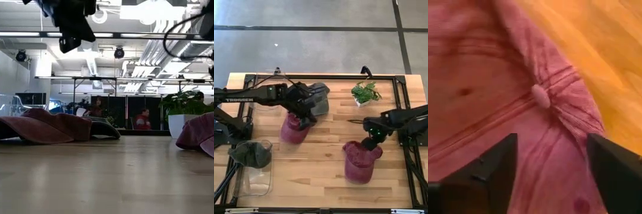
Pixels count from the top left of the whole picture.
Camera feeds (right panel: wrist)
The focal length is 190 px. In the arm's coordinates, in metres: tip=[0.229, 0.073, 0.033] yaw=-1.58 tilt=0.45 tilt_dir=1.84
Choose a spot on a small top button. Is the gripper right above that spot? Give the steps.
Small top button: at (541, 94)
Where the gripper would land: (569, 118)
Gap right in the picture: about -0.022 m
Gap up in the picture: about 0.012 m
Picture right, in the arm's axes = (cos(yaw), sin(yaw)) = (cos(-1.58), sin(-1.58)) = (-0.009, -1.000)
Picture up, in the arm's axes = (-sin(yaw), cos(yaw)) = (1.000, -0.009)
Move = gap right * picture right + gap up * picture up = -0.022 * (-0.009, -1.000) + 0.012 * (1.000, -0.009) = (0.012, 0.022) m
New position = tip + move = (0.229, 0.073) + (0.012, 0.022) = (0.241, 0.095) m
Distance to move = sqrt(0.012^2 + 0.022^2) = 0.025 m
Lined up (within 0.02 m)? 0.025 >= 0.02, so no
